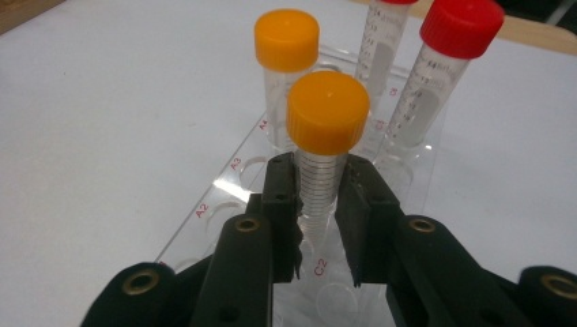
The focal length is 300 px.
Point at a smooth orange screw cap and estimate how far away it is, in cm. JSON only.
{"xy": [327, 106], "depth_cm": 5.9}
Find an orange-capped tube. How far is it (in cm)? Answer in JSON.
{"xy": [287, 30], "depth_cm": 9.1}
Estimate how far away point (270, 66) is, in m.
0.094
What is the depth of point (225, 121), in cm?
23.2
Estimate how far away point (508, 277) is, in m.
0.168
